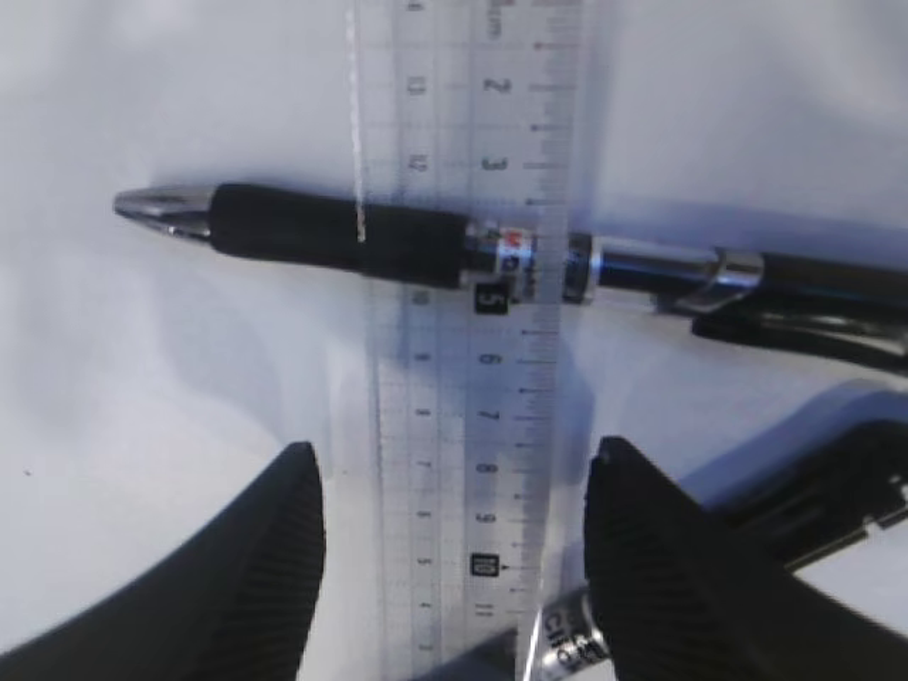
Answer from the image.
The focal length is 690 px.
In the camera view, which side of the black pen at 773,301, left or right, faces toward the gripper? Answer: Left.
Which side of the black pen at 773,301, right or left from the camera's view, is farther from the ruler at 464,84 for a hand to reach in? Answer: Right.
